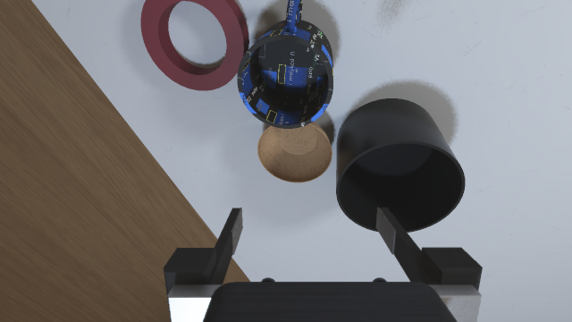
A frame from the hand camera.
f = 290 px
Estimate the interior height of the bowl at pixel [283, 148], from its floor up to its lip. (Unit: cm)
roughly 3.6 cm
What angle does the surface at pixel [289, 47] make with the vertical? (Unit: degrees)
roughly 90 degrees
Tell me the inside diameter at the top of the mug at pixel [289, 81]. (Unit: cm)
roughly 8.3 cm
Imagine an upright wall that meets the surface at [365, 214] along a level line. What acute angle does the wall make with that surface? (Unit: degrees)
roughly 0 degrees
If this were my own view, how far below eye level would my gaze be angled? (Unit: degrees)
roughly 54 degrees
